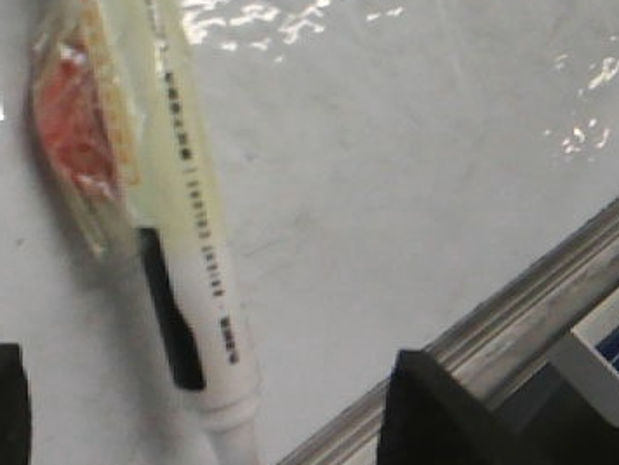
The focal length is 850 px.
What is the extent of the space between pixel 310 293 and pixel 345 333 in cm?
1.4

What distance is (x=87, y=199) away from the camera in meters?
0.14

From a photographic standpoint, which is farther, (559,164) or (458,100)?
(559,164)

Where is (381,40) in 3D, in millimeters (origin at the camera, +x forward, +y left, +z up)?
(195, -16, 43)

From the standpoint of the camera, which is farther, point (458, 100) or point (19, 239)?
point (458, 100)

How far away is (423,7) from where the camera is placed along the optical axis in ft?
0.66

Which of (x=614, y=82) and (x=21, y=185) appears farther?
(x=614, y=82)

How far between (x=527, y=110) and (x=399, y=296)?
0.06 m

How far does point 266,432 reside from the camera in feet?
0.61

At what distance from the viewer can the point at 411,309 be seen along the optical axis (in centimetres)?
20.9

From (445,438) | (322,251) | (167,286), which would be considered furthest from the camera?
(322,251)

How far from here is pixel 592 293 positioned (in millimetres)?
246

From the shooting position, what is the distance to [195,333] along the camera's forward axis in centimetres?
13.9

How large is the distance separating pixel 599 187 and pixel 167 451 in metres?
0.15

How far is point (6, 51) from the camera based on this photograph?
0.14 m

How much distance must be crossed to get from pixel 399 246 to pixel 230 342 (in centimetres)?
7.3

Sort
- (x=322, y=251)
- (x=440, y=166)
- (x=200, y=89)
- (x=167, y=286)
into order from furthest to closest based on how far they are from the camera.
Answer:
(x=440, y=166)
(x=322, y=251)
(x=200, y=89)
(x=167, y=286)

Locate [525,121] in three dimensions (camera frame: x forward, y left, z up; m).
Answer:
(0.230, -0.056, 0.029)

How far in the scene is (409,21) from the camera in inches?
7.87

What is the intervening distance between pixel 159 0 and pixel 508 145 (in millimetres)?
120

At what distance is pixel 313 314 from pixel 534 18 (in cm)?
10.1

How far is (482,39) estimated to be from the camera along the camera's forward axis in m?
0.22

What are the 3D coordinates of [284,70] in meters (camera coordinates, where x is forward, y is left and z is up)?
(0.178, 0.005, 0.034)
